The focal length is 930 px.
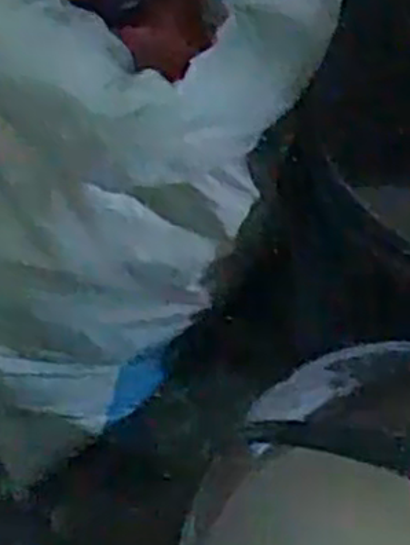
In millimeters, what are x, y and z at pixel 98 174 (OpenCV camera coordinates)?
(-73, -67, 631)

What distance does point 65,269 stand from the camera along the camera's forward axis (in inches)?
30.77

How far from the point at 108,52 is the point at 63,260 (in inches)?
8.56

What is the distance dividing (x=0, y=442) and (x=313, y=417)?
409 millimetres

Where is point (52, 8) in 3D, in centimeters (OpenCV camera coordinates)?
(-10.6, -18.3, 62.5)

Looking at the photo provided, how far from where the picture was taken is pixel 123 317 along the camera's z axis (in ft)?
2.765

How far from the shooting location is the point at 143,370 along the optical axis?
0.947m

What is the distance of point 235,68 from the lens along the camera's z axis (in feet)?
2.086

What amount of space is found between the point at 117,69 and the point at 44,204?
162 millimetres

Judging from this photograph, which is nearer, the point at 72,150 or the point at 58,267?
the point at 72,150

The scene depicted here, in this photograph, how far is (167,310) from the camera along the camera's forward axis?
2.746 feet

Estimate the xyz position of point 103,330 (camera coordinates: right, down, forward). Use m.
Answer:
(-0.094, 0.053, 0.869)

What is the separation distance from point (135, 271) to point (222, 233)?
0.278 ft

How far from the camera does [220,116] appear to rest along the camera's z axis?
0.634 meters

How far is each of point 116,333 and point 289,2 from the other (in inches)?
13.47

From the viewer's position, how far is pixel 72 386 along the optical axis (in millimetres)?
951

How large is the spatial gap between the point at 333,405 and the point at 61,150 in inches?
10.71

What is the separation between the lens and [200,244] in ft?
2.517

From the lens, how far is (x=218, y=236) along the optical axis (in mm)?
760

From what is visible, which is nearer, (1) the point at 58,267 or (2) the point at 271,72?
(2) the point at 271,72
